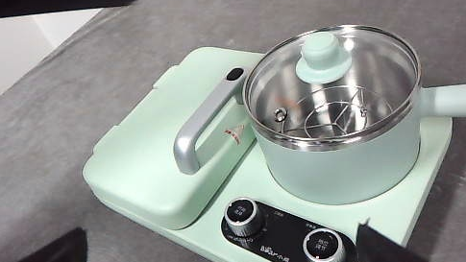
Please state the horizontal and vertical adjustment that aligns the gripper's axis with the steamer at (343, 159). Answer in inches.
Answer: Right: 3.9 in and down: 2.9 in
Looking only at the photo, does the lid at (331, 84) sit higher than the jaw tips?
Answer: Yes
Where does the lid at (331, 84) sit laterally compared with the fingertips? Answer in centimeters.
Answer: Right: 9.6 cm
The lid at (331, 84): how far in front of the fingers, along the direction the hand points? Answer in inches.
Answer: 10.4 in
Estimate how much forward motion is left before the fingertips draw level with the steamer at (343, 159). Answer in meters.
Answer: 0.220 m
